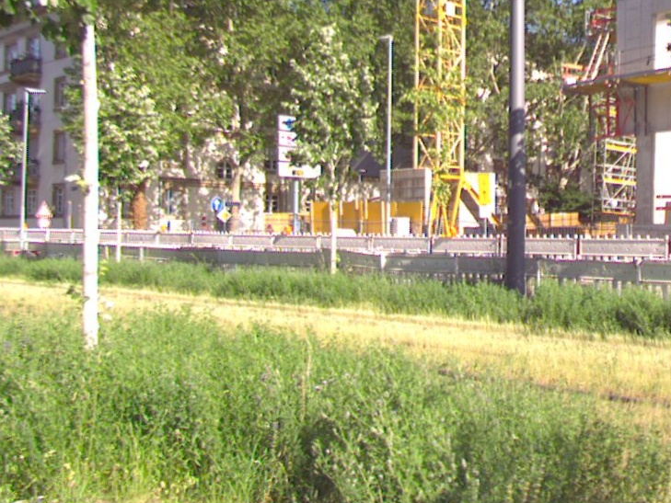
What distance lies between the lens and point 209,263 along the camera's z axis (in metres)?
25.6

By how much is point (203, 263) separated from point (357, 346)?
14538 millimetres

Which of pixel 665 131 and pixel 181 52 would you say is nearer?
pixel 665 131

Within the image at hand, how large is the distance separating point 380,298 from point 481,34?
40.2 meters

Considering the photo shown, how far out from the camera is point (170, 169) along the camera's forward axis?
60.7 metres

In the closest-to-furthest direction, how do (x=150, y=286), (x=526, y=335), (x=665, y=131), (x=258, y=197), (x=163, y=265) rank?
1. (x=526, y=335)
2. (x=150, y=286)
3. (x=163, y=265)
4. (x=665, y=131)
5. (x=258, y=197)

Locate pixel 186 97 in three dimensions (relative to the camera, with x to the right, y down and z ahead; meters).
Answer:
(-7.75, -8.05, 51.39)

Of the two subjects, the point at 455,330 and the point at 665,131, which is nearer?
the point at 455,330

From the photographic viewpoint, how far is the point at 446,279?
17.4m

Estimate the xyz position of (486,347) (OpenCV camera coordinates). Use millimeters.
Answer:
(1965, 1210, 11848)

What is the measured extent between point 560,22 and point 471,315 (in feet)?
145

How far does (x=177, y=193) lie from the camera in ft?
201

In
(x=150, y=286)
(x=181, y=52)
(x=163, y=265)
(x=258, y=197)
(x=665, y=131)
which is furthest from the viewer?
(x=258, y=197)

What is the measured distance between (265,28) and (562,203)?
21.4 m

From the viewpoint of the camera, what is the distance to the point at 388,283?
1682 centimetres

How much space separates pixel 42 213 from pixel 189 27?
15680 millimetres

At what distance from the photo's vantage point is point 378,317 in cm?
1586

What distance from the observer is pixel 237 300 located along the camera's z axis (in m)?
19.8

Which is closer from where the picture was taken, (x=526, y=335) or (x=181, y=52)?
(x=526, y=335)

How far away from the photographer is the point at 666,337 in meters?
11.8

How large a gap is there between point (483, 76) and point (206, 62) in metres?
16.4

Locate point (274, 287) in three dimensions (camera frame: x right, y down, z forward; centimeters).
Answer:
(-114, 69, 1908)

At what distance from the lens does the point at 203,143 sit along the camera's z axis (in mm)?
62209
